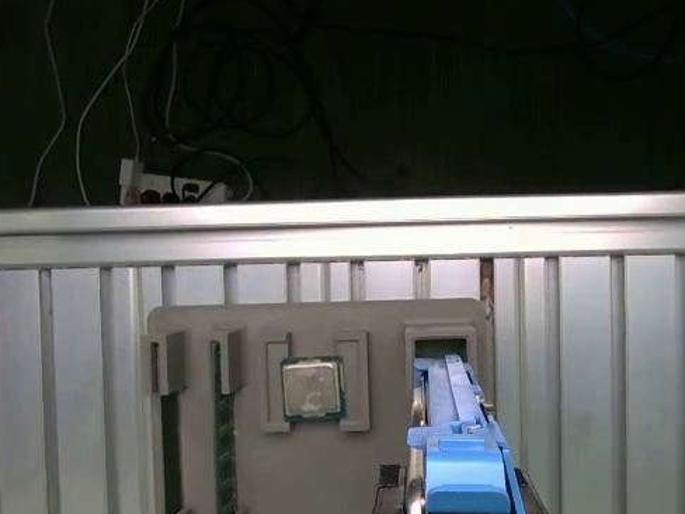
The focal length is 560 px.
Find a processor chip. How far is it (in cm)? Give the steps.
Pixel: (312, 388)
Endpoints: (311, 356), (313, 418)
Apparent size = √((313 − 311)² + (418 − 356)²) = 62 px
Real size ≈ 3.6 cm
Distance = focal length × real size ÷ apparent size = 560 × 3.6 ÷ 62 = 32.5 cm
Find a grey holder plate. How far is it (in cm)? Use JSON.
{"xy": [320, 493], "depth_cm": 33.6}
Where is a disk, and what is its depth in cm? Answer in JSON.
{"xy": [452, 414], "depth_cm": 16.9}
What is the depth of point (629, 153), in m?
1.175
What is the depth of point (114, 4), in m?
1.193
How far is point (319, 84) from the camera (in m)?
1.183
